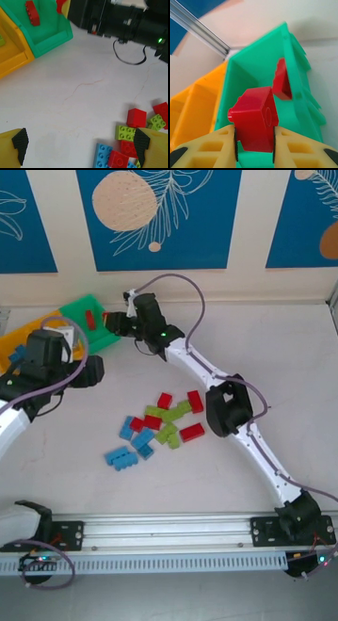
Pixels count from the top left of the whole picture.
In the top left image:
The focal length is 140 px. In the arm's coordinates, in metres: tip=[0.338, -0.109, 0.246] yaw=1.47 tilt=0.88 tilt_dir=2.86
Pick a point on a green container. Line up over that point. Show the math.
Green container: at (53, 36)
Where the gripper would land: (57, 140)
Gap right in the image: about -0.028 m
Gap up in the image: about 0.236 m
Image right, in the arm's axes = (cos(yaw), sin(yaw)) = (cos(1.47), sin(1.47)) = (0.101, 0.995)
Image up, in the arm's axes = (-sin(yaw), cos(yaw)) = (-0.995, 0.101)
Move = gap right * image right + gap up * image up = -0.028 * (0.101, 0.995) + 0.236 * (-0.995, 0.101) = (-0.238, -0.004) m
Target = tip + move = (0.338, -0.109) + (-0.238, -0.004) = (0.100, -0.113) m
Length of the move = sqrt((-0.238)^2 + (-0.004)^2) = 0.238 m
Lined up to begin with (within 0.02 m)? 0.238 >= 0.02, so no
